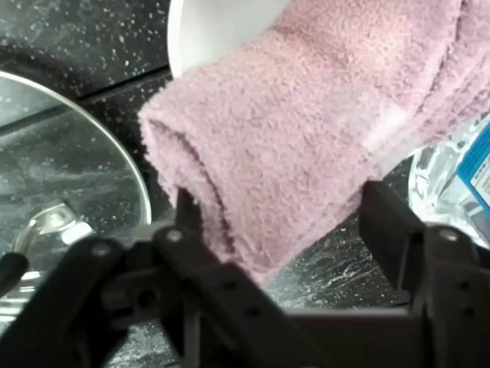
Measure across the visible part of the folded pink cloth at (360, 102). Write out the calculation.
True size ≈ 7.5 cm
Endpoints: (286, 6), (403, 158)
Size in pixels = √((403 − 286)² + (158 − 6)²) = 192 px
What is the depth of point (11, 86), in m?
0.210
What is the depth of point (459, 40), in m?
0.157
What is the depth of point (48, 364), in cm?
8.1
